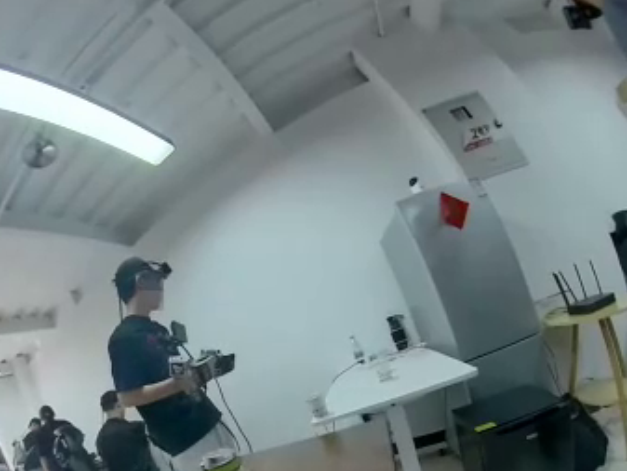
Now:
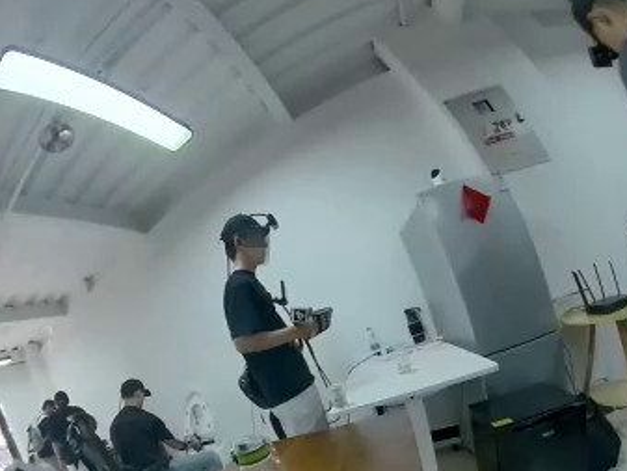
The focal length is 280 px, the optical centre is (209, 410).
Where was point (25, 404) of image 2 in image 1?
[14, 418]
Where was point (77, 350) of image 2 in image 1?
[65, 363]
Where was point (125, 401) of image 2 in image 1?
[107, 413]
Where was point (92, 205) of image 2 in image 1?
[77, 219]
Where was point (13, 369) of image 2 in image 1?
[2, 382]
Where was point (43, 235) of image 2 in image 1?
[30, 249]
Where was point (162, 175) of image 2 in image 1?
[146, 189]
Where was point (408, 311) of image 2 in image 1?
[390, 319]
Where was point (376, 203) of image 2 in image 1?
[357, 213]
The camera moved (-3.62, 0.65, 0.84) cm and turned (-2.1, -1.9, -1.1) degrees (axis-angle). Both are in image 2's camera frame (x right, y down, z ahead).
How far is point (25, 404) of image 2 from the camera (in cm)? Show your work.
Match in image 1: (14, 418)
Lens distortion: too large to triangulate
Depth ≈ 438.7 cm
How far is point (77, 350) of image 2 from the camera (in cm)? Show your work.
Match in image 1: (65, 363)
Lens distortion: too large to triangulate
Depth ≈ 378.5 cm
